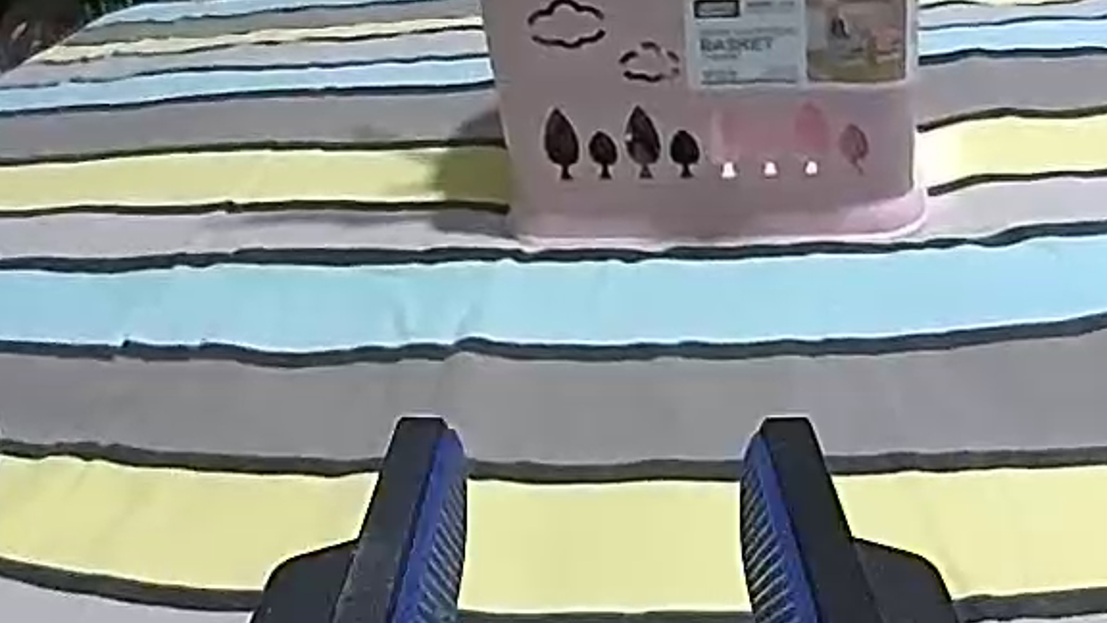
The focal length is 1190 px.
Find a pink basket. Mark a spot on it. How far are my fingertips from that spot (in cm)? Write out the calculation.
Where the fingertips would meet: at (604, 486), depth ≈ 12.9 cm
Pink basket: at (713, 79), depth ≈ 37.6 cm
Ahead = object depth − fingertip depth = 37.6 − 12.9 = 24.7 cm
Right of the fingertips ≈ 3.7 cm
Down from the fingertips ≈ -6.2 cm
Straight-line distance = √(ahead² + right² + down²) = √(24.7² + 3.7² + (-6.2)²) = 25.7 cm
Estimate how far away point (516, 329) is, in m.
0.353
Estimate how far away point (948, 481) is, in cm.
27.0
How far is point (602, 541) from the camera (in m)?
0.269
